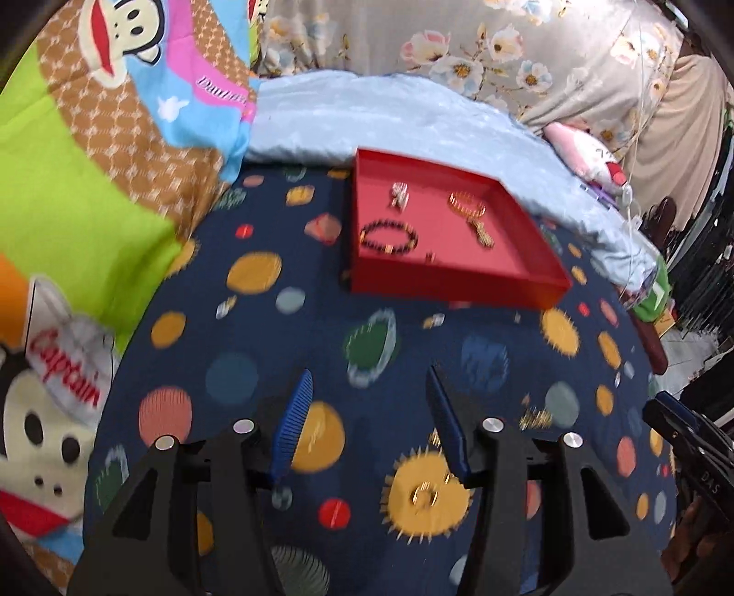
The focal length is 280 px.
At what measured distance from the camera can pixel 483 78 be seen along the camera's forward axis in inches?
32.50

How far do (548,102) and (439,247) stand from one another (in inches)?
45.85

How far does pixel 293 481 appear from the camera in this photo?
14.6 centimetres

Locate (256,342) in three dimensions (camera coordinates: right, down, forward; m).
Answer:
(-0.085, 0.034, 0.204)

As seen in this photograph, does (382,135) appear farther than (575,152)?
No

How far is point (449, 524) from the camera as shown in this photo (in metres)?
0.140

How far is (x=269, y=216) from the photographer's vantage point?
30.7 centimetres

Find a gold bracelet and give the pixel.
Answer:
[467, 204]

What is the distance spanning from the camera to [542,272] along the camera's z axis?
301 millimetres

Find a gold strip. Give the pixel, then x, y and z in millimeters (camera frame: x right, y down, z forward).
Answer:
[482,234], at (154, -84, 350)

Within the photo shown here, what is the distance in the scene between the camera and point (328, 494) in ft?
0.475

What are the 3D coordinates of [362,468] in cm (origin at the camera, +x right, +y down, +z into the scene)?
(-0.3, 11.1, 16.0)

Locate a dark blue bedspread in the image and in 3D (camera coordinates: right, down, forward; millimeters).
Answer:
(285, 349), at (-62, 39, 205)

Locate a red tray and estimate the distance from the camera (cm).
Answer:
[458, 279], 24.0 cm

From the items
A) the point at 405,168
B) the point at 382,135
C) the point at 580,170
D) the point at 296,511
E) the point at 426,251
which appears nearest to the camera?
the point at 296,511

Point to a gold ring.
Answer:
(424, 495)

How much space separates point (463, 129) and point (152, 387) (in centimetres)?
84.4

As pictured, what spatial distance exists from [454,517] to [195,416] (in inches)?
7.55

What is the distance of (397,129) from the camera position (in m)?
0.497

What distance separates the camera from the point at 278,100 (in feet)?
1.713

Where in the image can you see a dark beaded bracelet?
[388,237]

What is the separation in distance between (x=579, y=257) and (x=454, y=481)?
1.515ft

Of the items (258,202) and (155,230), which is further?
(258,202)
